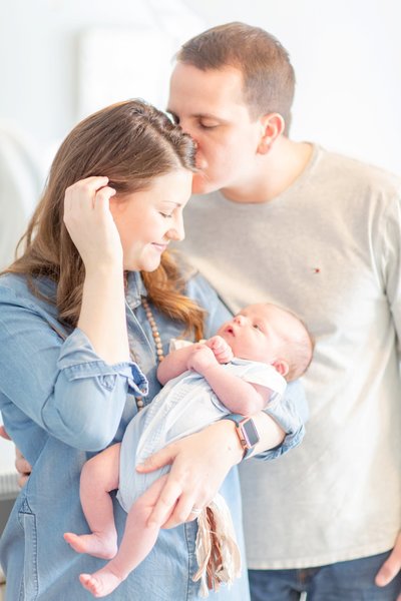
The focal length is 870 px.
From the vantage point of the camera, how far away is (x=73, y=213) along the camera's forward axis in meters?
1.30

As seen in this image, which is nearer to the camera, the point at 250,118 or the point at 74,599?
the point at 74,599

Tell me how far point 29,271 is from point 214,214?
501 millimetres

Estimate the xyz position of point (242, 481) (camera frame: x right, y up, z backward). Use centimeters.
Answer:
(8, -35, -168)

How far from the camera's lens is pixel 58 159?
1.40 m

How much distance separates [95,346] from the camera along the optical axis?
49.0 inches

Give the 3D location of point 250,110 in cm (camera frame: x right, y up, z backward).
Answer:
(10, 37, -167)

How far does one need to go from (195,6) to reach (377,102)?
2.19 feet

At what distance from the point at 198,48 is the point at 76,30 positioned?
3.21ft

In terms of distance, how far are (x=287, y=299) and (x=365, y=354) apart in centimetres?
19

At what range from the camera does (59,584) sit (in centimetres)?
133

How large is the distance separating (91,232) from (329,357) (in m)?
0.60

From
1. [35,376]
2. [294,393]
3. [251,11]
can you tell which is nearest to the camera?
[35,376]

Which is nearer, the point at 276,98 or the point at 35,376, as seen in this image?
the point at 35,376

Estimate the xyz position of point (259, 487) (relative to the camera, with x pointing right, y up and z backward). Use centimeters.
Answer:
(11, -36, -168)

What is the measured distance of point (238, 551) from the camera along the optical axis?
4.34 ft

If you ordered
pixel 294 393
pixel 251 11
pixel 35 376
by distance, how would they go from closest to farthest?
pixel 35 376 → pixel 294 393 → pixel 251 11

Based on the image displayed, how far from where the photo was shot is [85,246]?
129 cm

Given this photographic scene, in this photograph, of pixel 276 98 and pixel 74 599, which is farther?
pixel 276 98

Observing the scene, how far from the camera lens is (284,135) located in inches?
70.6

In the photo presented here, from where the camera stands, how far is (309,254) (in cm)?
169

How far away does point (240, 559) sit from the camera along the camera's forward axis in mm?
1335

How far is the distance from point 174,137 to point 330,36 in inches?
59.5
